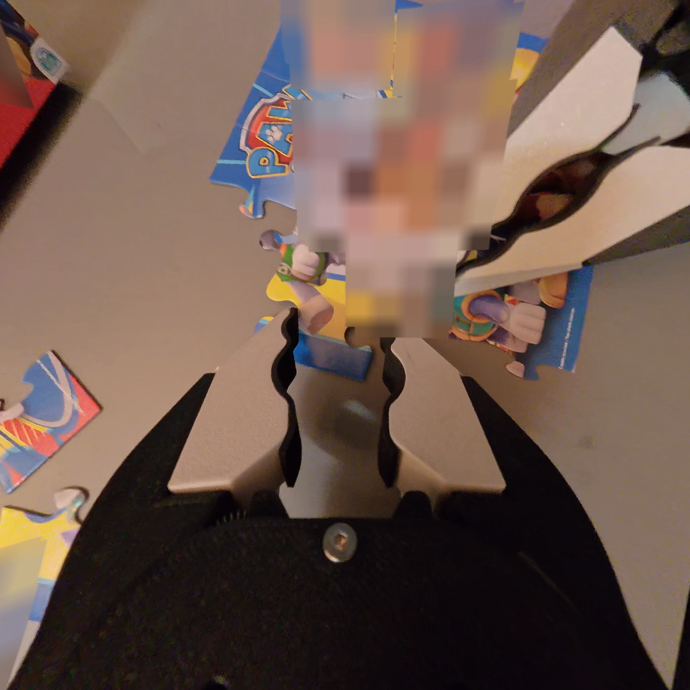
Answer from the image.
The distance from the surface at <170, 213> to the grey table at <112, 261> is 43 millimetres.
The distance from the surface at <473, 343> to the surface at <379, 490> is 94 millimetres.
The distance from the surface at <622, 264> to the surface at <169, 345> is 265 millimetres.
